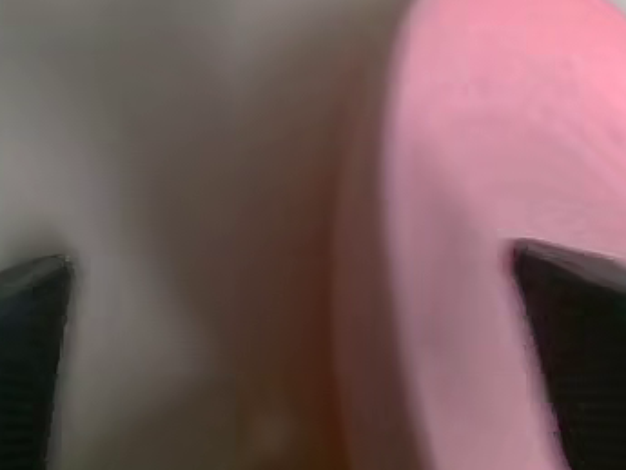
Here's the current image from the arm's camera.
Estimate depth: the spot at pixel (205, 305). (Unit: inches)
4.5
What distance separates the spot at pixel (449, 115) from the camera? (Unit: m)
0.152
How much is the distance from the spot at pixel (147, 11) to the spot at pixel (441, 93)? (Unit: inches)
2.5
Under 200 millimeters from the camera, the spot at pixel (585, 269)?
Yep
